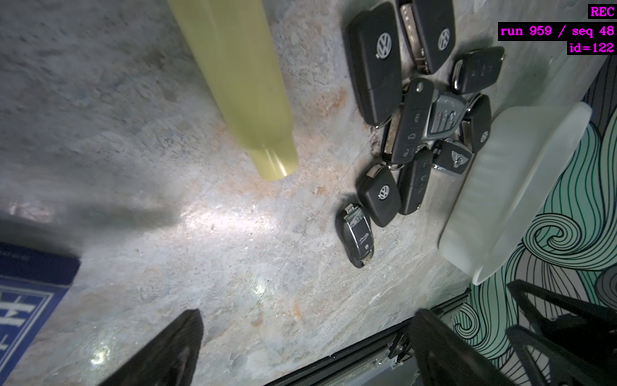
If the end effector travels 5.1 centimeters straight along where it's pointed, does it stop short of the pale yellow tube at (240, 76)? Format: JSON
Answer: {"answer": false}
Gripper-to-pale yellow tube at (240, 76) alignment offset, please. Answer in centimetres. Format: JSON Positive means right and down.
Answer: {"right_cm": -2.5, "down_cm": -8.9}
